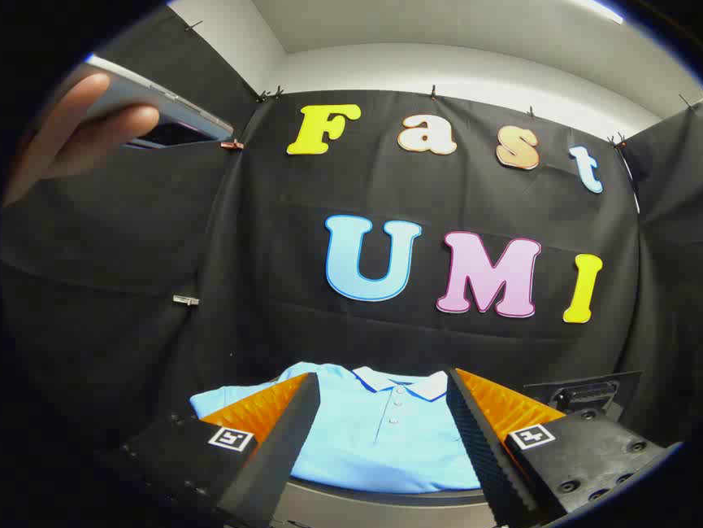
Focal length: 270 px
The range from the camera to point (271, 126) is 972 mm.
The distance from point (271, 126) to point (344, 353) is 1073 mm.
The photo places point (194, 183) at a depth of 834 mm.
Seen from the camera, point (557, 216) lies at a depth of 749 mm.
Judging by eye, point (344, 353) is 839 mm from the camera.
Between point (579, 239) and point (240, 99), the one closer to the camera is point (579, 239).
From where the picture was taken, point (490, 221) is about 803 mm away.
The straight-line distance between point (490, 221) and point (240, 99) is 1196 mm.
